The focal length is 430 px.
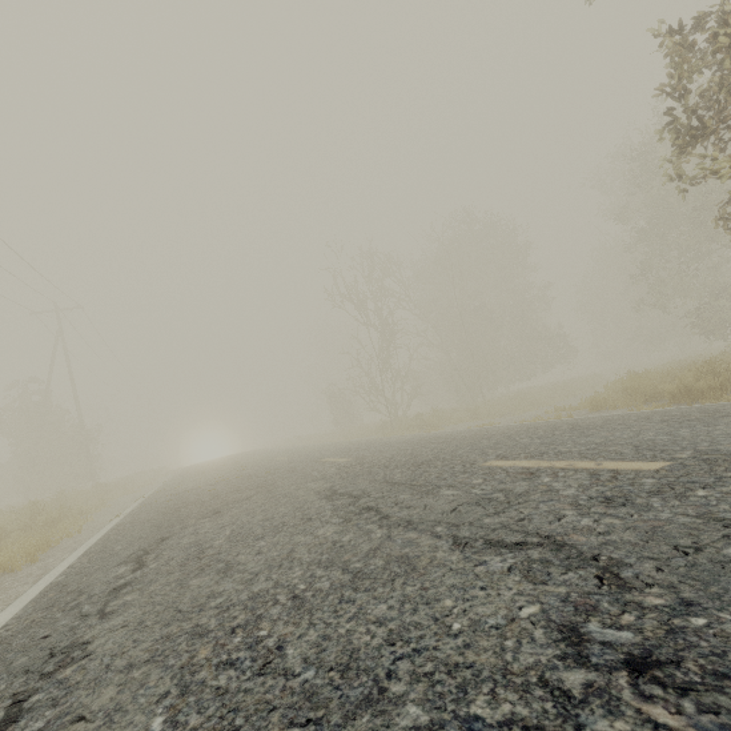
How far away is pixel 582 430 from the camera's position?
4.70 metres

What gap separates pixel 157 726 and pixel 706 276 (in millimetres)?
25491

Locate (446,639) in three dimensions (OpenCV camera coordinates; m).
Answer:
(0.22, 0.76, 1.18)

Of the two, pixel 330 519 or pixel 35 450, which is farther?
pixel 35 450

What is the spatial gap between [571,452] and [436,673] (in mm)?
2812

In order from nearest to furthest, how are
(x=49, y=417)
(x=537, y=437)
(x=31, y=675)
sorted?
1. (x=31, y=675)
2. (x=537, y=437)
3. (x=49, y=417)

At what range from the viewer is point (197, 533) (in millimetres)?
3666

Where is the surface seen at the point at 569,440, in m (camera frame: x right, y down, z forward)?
(1.93, 0.72, 4.16)

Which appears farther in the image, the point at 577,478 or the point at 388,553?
the point at 577,478

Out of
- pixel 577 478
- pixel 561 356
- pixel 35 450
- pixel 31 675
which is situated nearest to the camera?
pixel 31 675

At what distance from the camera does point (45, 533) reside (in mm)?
7422

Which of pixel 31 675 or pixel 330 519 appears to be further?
pixel 330 519

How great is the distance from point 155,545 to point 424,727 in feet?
11.3

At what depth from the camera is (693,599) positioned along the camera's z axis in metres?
1.12

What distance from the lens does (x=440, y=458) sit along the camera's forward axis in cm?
471

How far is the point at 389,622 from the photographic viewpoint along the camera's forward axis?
4.43 feet

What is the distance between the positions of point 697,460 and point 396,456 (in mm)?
3920

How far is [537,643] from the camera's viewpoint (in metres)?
1.08

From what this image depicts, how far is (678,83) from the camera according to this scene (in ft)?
16.7

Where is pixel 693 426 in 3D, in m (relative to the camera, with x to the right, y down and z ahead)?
(2.59, 0.49, 3.53)

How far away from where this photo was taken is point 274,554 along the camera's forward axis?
7.93ft

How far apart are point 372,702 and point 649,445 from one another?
9.49ft
